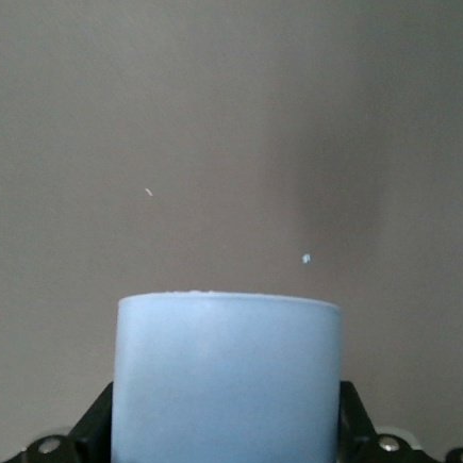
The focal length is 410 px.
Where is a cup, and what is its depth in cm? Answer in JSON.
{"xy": [227, 393], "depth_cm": 10.9}
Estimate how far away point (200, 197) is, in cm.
36.1
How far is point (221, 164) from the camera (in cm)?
36.0
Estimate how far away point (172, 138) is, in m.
0.357
